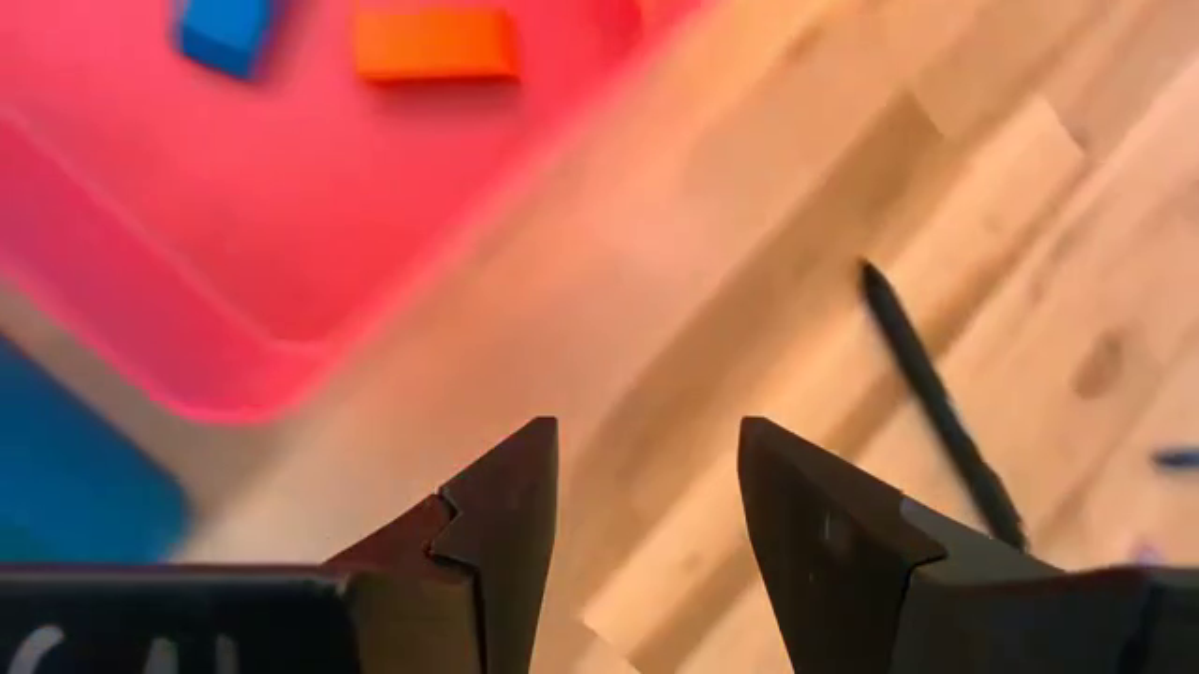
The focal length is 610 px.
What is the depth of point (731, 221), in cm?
21.8
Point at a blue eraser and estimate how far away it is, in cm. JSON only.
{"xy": [222, 29], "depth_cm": 16.7}
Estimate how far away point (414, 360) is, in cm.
19.3
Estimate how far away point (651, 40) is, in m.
0.206
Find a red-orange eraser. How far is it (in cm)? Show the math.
Pixel: (439, 43)
Edges: (355, 44), (514, 44)
Size in the image = 514 - 355 = 159 px
Actual size: about 4.7 cm
Depth = focal length * actual size / size in the image = 610 * 4.7 / 159 = 18.0 cm
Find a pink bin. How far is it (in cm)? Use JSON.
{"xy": [231, 212], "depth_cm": 17.8}
